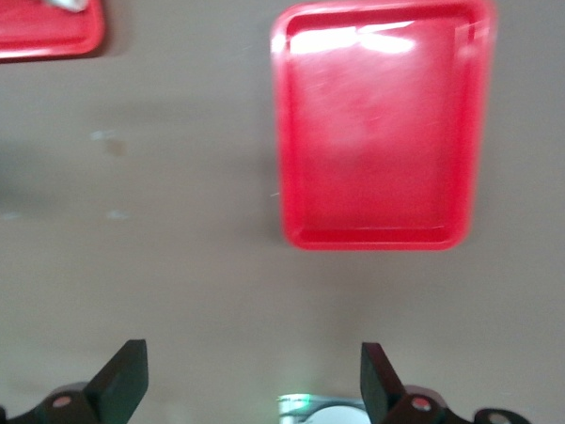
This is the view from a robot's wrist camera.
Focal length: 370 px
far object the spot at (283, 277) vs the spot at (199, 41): the spot at (283, 277)
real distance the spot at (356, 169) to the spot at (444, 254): 19 cm
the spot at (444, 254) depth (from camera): 56 cm
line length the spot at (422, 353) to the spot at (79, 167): 65 cm
